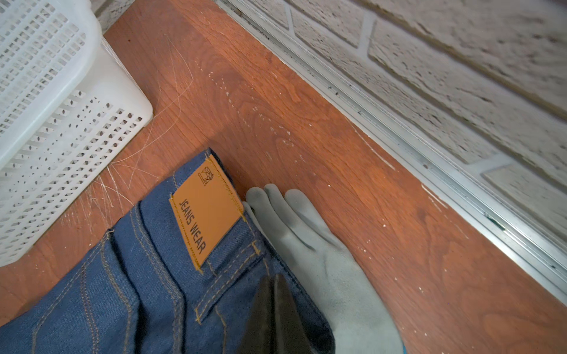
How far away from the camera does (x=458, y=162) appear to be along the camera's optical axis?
0.676 ft

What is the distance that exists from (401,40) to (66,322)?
407 millimetres

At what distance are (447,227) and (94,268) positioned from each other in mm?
357

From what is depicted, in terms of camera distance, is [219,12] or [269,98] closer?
[269,98]

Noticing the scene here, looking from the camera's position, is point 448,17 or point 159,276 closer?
point 448,17

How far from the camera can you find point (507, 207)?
7.65 inches

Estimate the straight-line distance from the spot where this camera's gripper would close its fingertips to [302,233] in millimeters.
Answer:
91

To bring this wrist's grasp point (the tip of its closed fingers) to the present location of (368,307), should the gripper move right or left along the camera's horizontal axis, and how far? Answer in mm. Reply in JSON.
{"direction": "right", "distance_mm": 77}

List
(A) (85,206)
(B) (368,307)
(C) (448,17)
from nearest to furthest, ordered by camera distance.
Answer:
1. (C) (448,17)
2. (B) (368,307)
3. (A) (85,206)

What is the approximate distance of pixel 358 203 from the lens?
0.182 m

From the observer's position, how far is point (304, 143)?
0.680 feet

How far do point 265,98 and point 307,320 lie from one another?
0.205 m

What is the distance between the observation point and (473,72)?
0.134 meters

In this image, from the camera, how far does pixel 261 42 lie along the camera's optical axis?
251 millimetres

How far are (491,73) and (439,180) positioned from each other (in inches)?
4.66

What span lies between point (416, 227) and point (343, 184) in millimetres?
67

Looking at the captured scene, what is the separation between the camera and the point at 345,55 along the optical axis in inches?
8.96

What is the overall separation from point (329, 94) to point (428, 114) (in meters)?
0.118

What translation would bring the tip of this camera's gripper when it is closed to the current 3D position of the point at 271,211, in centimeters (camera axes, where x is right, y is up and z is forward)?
(-0.1, 1.6, 9.7)

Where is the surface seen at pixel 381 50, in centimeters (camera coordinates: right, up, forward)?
(10.0, 10.6, 18.2)

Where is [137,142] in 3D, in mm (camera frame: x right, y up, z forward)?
(-181, 39, 266)

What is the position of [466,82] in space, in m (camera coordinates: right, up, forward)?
(0.140, 0.061, 0.143)

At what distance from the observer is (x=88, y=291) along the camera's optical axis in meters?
0.216

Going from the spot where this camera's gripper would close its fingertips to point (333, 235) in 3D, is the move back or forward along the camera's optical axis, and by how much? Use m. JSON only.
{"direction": "forward", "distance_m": 0.086}

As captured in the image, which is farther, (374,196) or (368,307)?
(374,196)

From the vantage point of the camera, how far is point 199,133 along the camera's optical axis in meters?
0.244

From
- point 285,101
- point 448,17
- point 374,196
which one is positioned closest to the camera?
point 448,17
